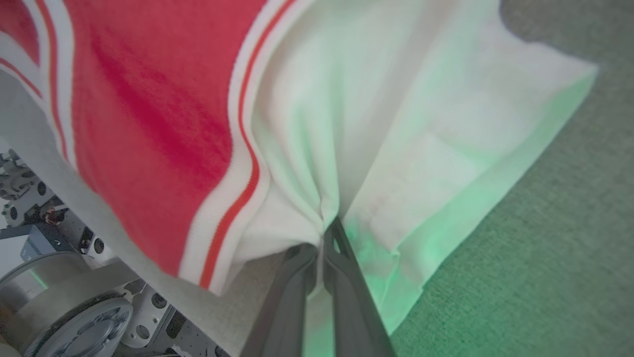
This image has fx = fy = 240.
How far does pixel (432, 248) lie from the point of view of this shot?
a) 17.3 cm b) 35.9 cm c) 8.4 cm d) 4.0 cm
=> c
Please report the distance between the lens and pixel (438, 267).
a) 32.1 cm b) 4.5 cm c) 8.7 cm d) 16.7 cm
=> c
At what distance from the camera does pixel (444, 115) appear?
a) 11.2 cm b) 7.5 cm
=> b
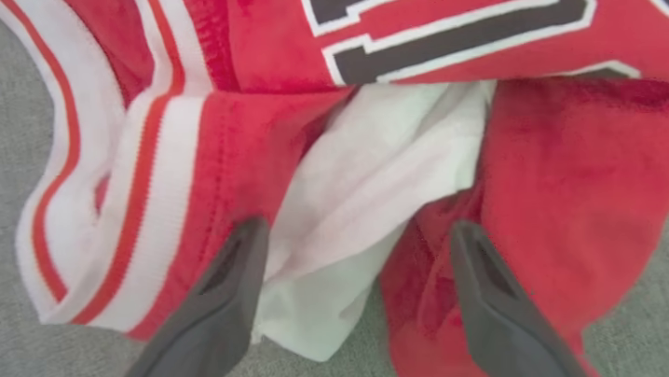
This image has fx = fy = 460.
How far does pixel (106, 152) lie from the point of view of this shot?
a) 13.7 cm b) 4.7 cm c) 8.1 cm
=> a
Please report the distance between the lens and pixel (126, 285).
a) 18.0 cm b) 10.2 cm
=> b
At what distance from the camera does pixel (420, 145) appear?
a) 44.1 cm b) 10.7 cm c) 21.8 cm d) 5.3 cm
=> b
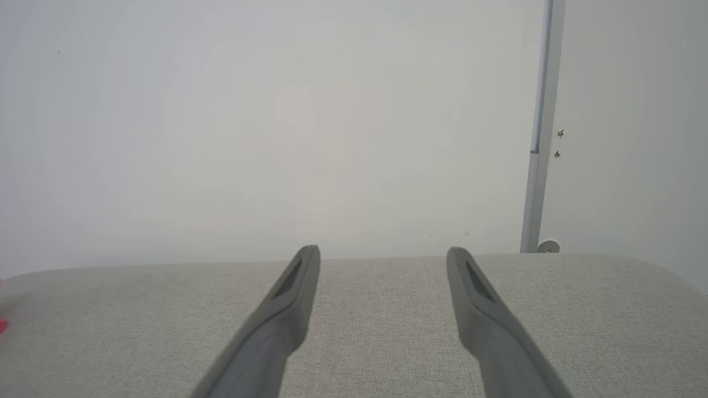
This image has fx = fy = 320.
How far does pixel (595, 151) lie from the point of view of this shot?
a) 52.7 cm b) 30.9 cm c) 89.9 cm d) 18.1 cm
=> a
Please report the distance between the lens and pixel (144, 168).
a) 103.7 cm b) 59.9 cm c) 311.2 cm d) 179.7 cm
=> b
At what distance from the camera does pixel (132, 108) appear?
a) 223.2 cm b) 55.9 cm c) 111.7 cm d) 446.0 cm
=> b
